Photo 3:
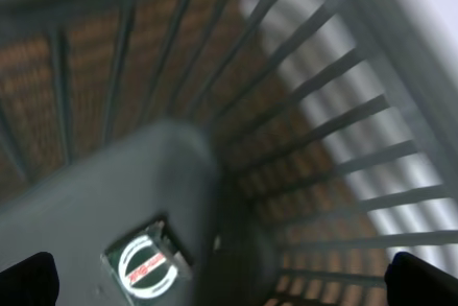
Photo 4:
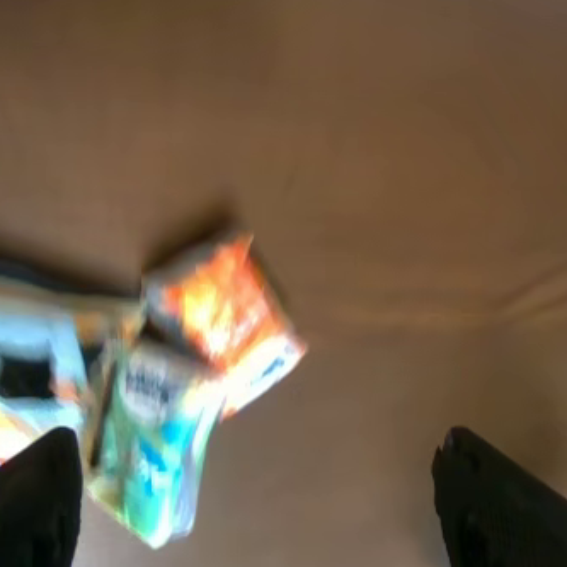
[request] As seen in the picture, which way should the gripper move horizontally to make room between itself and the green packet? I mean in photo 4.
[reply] right
